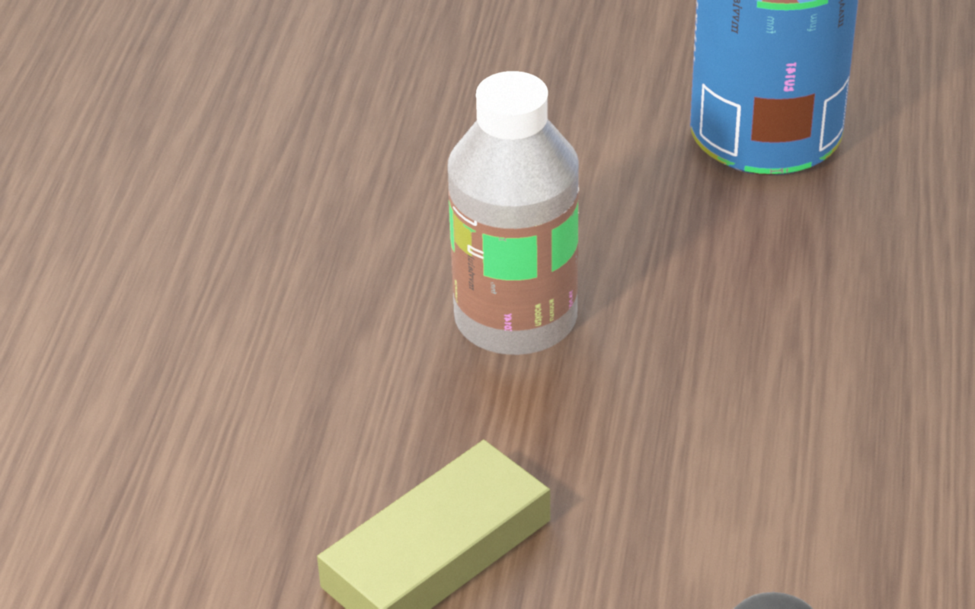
Please report the distance between the lens and the surface at (111, 339). [millimetres]

roughly 999 mm

I'd like the distance from the camera to the surface at (858, 293). [millimetres]

roughly 1011 mm

what depth is the bottle seen at (514, 221) at
[millimetres]

roughly 932 mm

What is the distance between the camera and the surface at (376, 592)? [millimetres]

roughly 859 mm

Which is the more distant of the surface at (788, 52) and the surface at (397, 526)?

the surface at (788, 52)

How far is the block seen at (436, 534) from me, looking through this camera? [millimetres]

roughly 880 mm

